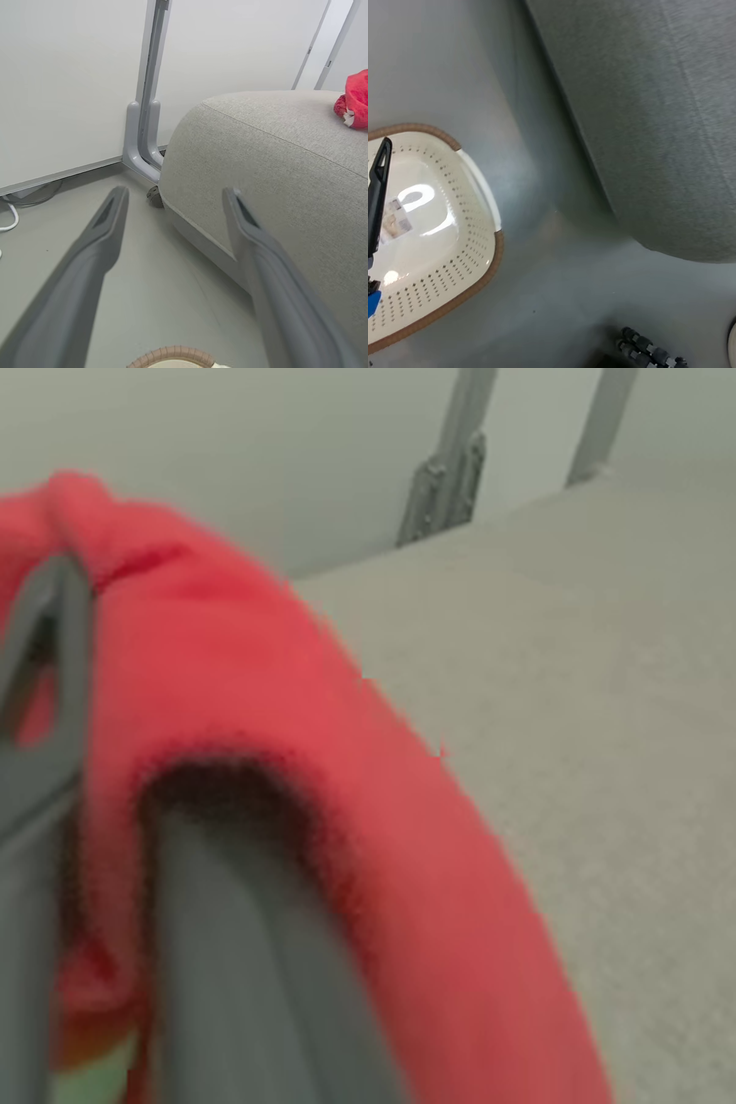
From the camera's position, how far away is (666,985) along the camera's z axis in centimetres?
41.9

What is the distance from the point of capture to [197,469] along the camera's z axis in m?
0.921

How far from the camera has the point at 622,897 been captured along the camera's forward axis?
1.474ft

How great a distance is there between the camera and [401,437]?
45.33 inches

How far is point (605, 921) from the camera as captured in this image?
436mm

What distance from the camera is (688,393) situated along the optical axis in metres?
1.043

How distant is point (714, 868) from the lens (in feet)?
1.555

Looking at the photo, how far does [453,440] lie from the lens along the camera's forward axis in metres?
1.230

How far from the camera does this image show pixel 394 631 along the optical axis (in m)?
0.587

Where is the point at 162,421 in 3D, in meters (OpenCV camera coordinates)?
(-0.150, -0.233, 0.853)
